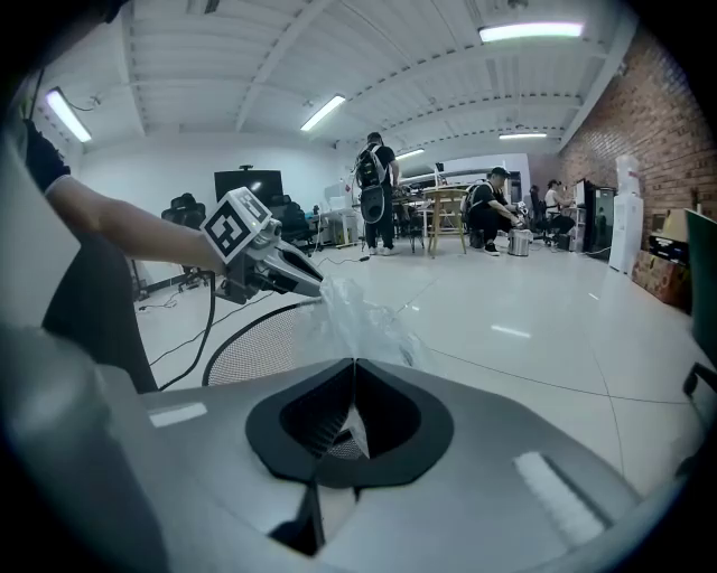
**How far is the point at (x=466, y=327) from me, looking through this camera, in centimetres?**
About 56.5 centimetres.

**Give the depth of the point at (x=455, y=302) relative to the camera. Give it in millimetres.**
758 millimetres or so.

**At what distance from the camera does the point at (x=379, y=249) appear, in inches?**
87.2 inches from the camera.

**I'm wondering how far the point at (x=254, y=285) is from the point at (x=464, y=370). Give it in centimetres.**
About 53.0 centimetres.

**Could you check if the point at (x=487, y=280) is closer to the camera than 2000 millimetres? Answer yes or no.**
Yes

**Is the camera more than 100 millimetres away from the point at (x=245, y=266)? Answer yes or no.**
Yes

